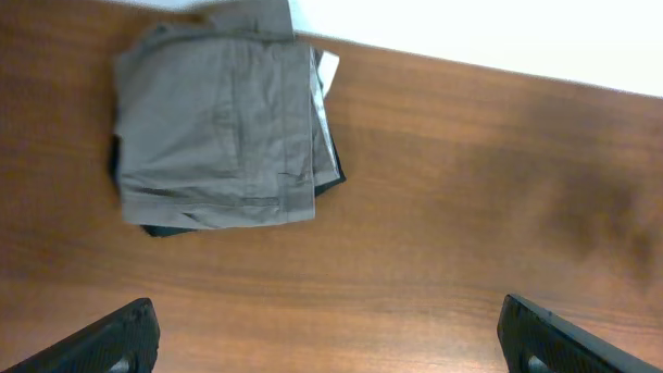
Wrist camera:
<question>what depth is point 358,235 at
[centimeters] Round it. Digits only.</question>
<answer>52</answer>
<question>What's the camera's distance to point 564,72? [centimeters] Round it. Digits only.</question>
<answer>62</answer>
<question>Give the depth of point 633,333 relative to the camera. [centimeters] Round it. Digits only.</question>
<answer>54</answer>
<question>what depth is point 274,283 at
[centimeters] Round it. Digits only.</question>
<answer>49</answer>
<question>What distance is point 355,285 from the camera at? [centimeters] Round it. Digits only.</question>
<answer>50</answer>
